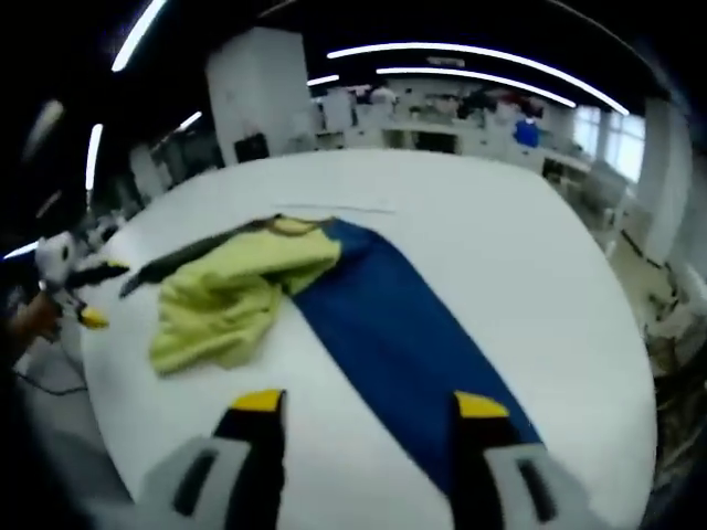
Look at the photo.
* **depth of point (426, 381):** 6.7 in
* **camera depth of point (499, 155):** 63.2 in
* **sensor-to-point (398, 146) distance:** 90.6 in
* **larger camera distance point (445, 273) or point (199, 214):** Point (199, 214)
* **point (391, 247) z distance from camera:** 11.9 in
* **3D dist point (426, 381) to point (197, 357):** 9.2 in
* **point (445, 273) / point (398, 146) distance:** 102.6 in
